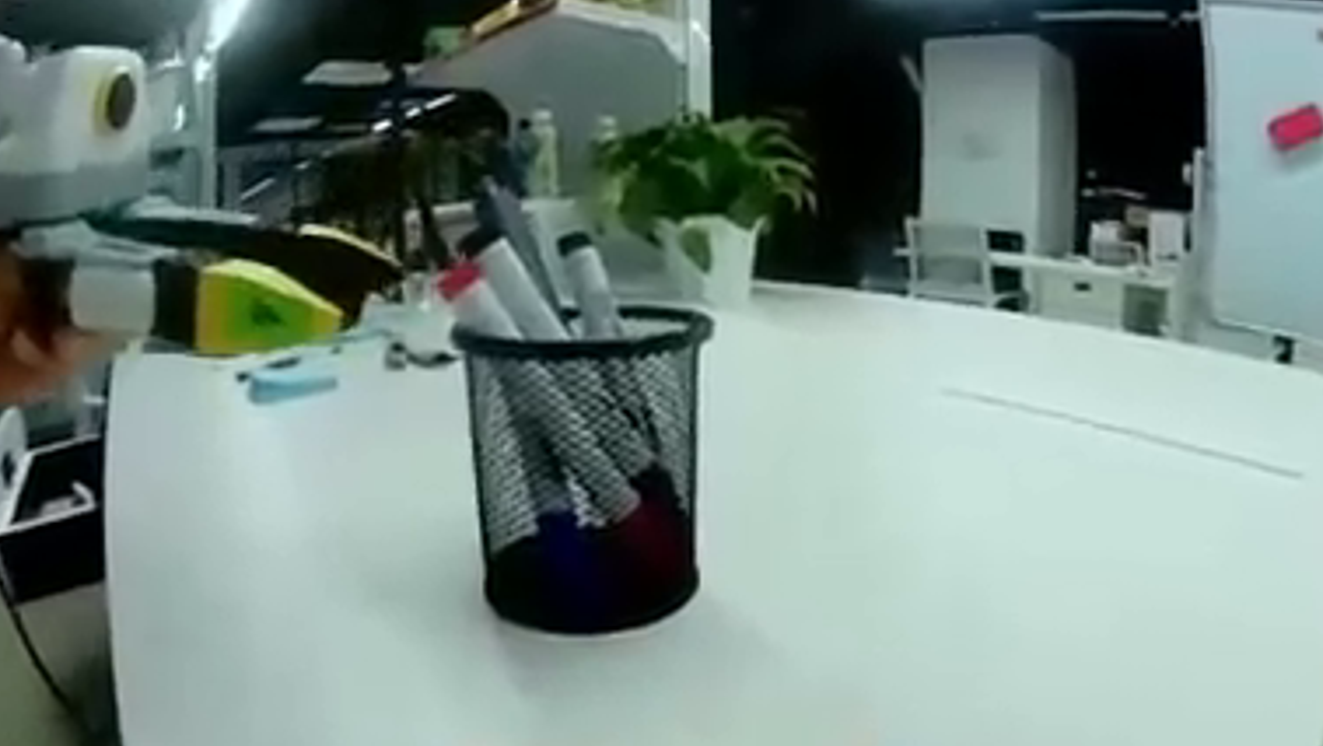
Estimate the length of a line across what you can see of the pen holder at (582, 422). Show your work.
Actual size ~ 7.4 cm
Edges: (476, 486), (695, 461)
Size in pixels = sqrt((695 - 476)**2 + (486 - 461)**2) = 220 px
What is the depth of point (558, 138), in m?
1.32
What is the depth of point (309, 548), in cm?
29.9
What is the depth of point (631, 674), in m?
0.22
